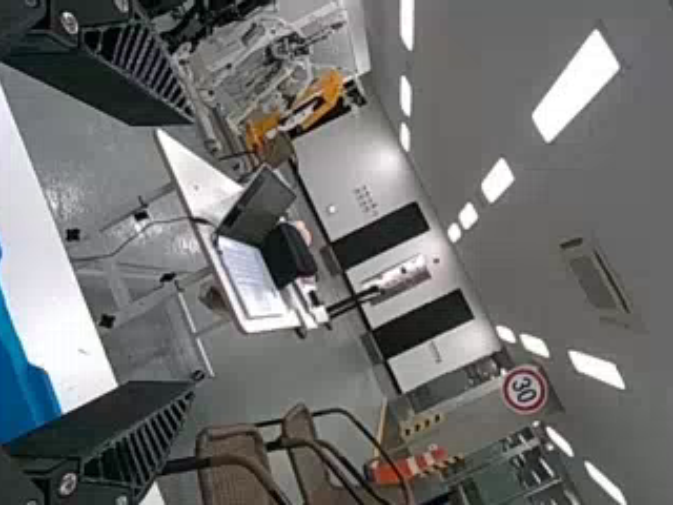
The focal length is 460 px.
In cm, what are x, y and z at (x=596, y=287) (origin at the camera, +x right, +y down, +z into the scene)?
(233.6, 31.2, 395.8)

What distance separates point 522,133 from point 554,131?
2.575 ft

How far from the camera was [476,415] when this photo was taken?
751.4 cm

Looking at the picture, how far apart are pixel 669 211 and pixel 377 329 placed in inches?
312.78

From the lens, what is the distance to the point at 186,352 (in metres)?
2.29

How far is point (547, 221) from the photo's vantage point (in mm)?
4514

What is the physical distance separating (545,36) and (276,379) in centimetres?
320.2

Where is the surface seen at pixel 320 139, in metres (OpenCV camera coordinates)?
(-0.312, -2.346, 9.535)

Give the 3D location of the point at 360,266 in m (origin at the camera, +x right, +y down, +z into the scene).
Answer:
(0.543, 0.296, 9.960)

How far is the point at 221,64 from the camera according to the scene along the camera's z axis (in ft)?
16.58

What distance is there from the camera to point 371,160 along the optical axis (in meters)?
9.51

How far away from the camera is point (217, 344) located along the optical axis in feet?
9.53

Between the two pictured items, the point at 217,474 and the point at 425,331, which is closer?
the point at 217,474

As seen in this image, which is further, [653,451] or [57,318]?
[653,451]

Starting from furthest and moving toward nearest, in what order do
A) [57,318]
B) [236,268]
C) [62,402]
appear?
[236,268]
[57,318]
[62,402]

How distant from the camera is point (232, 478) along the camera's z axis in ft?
4.40

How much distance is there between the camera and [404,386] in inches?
407.93

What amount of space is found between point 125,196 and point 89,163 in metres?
0.26

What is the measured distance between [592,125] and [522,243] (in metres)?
2.71

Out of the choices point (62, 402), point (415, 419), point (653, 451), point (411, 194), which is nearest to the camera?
point (62, 402)

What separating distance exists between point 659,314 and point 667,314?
0.10 m

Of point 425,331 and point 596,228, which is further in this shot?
point 425,331

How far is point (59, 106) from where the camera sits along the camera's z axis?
2.38 m
